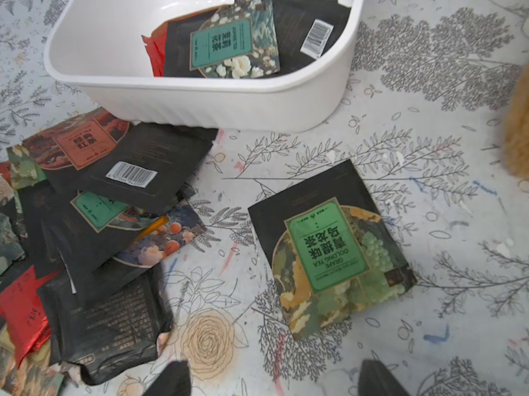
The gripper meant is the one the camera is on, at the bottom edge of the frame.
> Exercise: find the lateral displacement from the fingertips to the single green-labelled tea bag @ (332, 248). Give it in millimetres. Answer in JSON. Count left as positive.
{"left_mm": -35}
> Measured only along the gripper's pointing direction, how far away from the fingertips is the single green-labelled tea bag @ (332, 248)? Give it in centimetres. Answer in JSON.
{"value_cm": 9.5}
